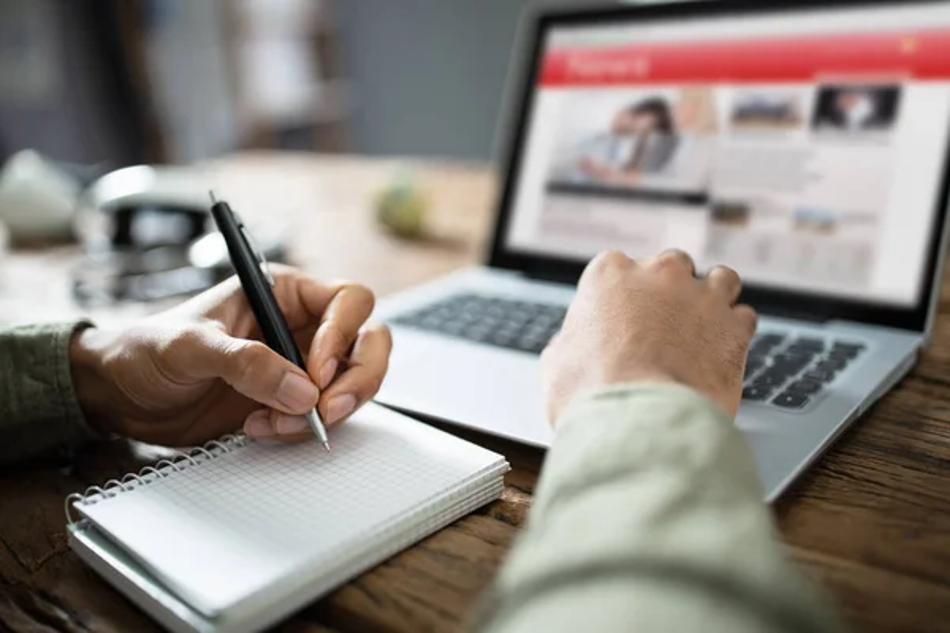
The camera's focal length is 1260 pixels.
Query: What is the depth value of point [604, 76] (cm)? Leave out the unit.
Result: 75.6
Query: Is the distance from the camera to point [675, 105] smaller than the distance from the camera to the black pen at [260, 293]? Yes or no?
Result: no
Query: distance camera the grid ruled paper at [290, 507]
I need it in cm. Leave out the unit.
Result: 49.2
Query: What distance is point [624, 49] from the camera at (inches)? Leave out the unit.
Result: 29.6
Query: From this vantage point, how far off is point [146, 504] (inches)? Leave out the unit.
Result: 19.5
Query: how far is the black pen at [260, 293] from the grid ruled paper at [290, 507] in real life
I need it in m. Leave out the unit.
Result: 0.115
